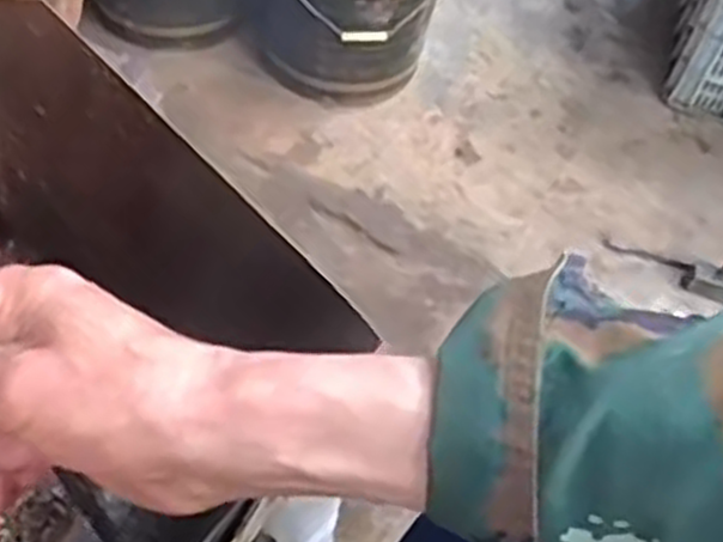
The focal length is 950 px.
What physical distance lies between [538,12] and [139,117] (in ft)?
6.077

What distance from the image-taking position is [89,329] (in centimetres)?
29.7

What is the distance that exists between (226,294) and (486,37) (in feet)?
5.565

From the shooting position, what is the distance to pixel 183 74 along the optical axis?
73.73 inches

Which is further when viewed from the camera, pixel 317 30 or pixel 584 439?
pixel 317 30

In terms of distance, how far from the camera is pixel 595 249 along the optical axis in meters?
1.729

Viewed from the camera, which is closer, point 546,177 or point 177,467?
point 177,467

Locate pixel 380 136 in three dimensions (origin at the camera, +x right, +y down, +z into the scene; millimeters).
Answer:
(33, -258, 1833)

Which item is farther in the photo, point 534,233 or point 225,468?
point 534,233

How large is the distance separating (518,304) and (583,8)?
6.663 feet

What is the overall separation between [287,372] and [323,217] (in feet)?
4.507

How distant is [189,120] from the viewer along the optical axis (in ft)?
5.932

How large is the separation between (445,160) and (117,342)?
1579mm

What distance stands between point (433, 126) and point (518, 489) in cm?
162.8

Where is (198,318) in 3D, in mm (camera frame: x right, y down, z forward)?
(-95, 28, 541)

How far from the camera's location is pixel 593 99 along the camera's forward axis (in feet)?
6.589

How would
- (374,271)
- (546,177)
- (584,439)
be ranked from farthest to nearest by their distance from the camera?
1. (546,177)
2. (374,271)
3. (584,439)

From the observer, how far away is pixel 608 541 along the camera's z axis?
297 mm

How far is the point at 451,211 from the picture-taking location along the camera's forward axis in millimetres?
1738

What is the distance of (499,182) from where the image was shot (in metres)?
1.801

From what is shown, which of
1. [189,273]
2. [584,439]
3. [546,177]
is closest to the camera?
[584,439]

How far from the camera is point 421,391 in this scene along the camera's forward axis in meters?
0.302

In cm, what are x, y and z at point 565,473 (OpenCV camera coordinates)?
(6.2, 6.2, 29.3)
